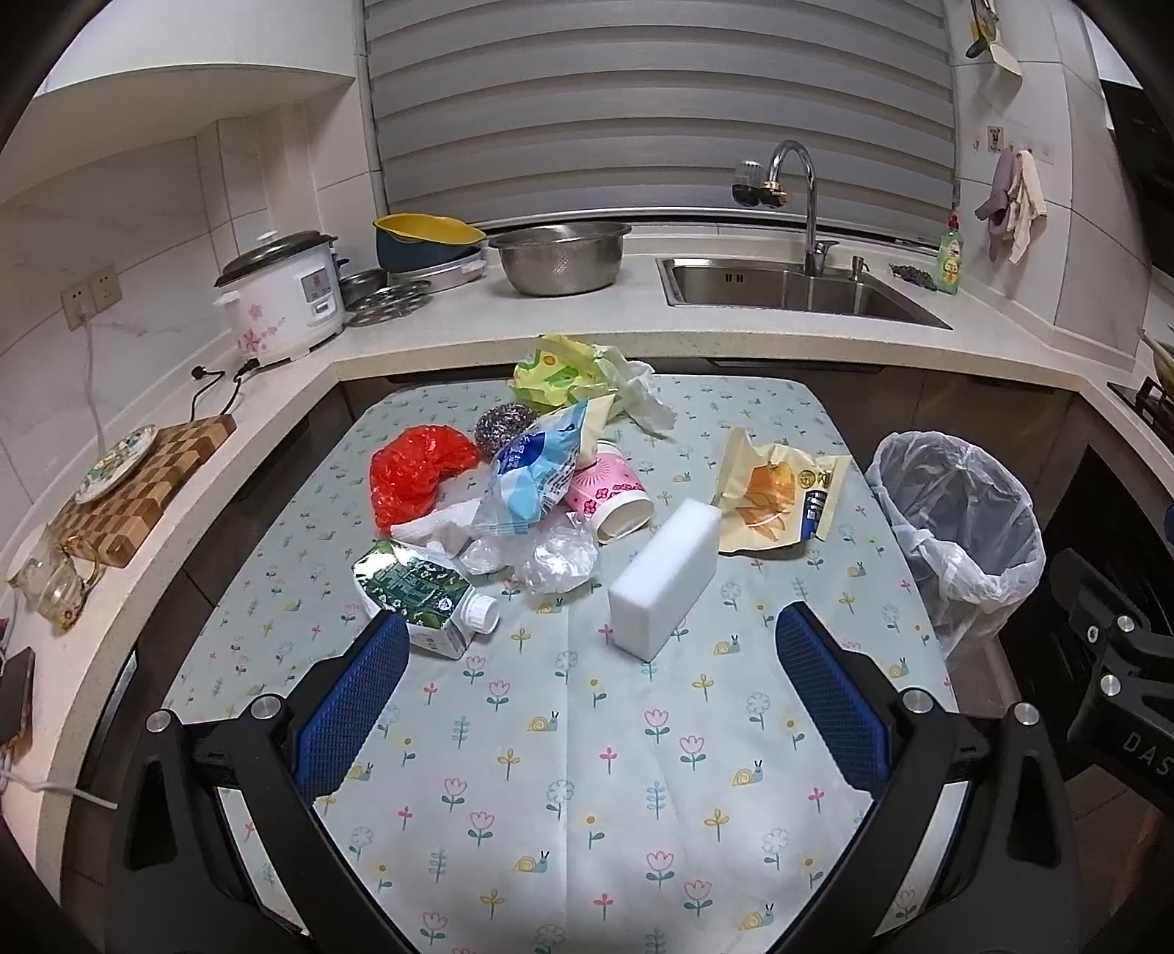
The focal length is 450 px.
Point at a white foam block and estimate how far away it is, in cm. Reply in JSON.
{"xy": [664, 577], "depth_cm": 27.0}
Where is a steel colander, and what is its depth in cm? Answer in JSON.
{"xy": [560, 257], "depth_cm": 72.1}
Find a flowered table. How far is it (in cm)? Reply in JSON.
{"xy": [573, 792], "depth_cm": 22.5}
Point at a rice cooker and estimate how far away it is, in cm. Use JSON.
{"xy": [282, 296], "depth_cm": 62.1}
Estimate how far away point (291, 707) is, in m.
0.065
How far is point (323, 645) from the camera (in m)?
0.319
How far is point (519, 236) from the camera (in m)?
0.842
